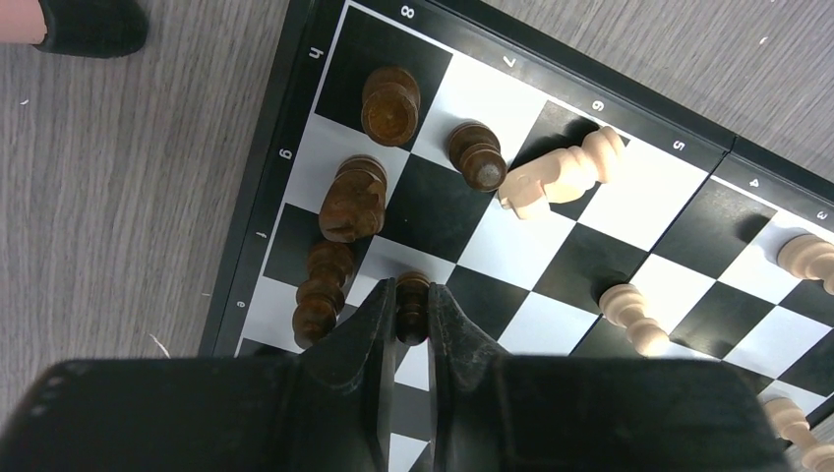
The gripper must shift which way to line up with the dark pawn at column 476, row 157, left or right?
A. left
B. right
B
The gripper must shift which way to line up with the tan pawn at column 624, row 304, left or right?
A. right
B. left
A
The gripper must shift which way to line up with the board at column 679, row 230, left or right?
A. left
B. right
B
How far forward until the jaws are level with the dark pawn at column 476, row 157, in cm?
0.6 cm.
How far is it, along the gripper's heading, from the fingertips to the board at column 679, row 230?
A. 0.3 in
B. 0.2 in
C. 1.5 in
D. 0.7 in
D
